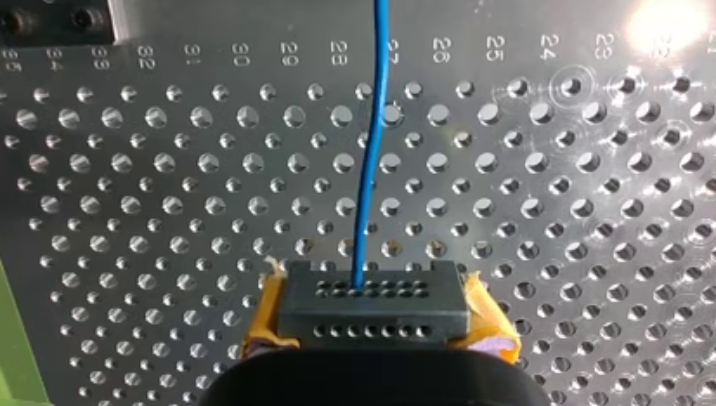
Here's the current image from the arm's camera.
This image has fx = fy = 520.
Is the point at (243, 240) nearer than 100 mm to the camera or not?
nope

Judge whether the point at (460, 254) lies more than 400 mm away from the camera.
nope

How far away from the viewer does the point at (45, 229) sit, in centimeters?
roughly 25.2 cm

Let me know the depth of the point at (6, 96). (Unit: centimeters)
roughly 23.0 cm

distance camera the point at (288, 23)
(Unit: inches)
roughly 8.1 in

